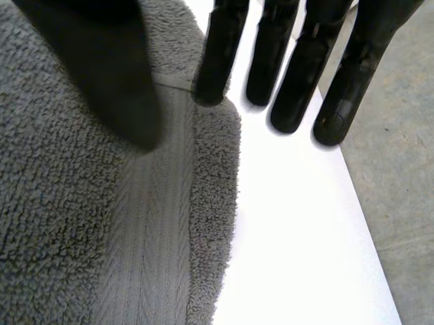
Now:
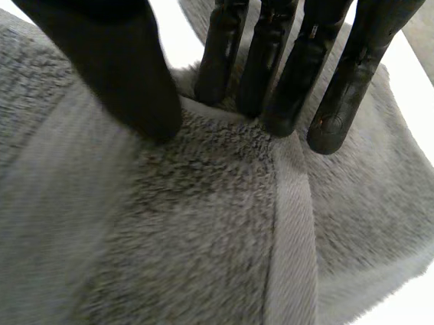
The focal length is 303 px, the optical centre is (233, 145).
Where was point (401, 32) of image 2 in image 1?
[352, 187]
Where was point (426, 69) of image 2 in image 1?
[373, 235]
